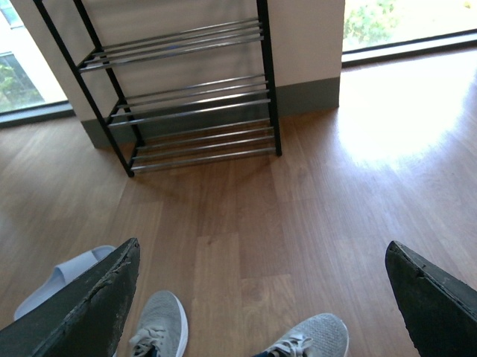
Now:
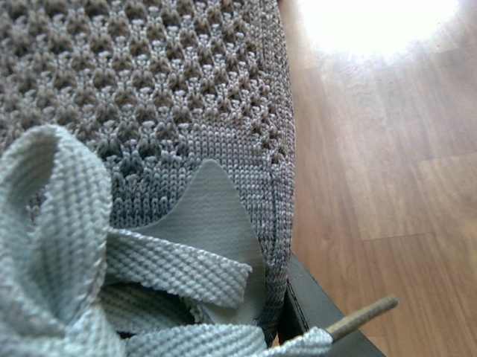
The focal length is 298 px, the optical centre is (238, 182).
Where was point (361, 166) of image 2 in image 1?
[346, 248]
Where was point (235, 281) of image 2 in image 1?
moved
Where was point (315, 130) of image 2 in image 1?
[306, 216]
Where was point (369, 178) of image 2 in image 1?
[353, 257]
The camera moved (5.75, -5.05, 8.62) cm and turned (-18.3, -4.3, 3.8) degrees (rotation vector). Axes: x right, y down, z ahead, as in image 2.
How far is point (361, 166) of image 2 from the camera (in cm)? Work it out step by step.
Match in image 1: (346, 248)
Lens distortion: small
With the camera's turn undone = (346, 248) rotated by (18.3, 4.3, -3.8) degrees = (371, 144)
Shift in y = 144 - 166 = -22 px
Pixels from centre = 144 - 182 = -38 px
Depth = (focal length * move down - pixels from centre * move ahead) / shift = (298 * (-5.05) - (-38) * 8.62) / (-22) = (-1504.9 - (-327.56)) / (-22) = -1177.34 / (-22) = 53.5 cm
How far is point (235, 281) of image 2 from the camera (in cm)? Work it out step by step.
Match in image 1: it moved, so can't triangulate
Depth: about 6.6 cm
